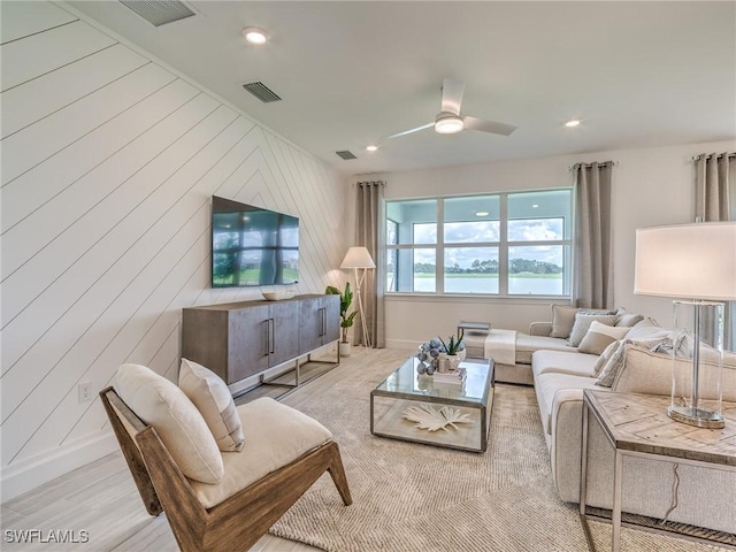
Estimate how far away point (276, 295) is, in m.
3.58
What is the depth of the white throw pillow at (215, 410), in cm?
146.5
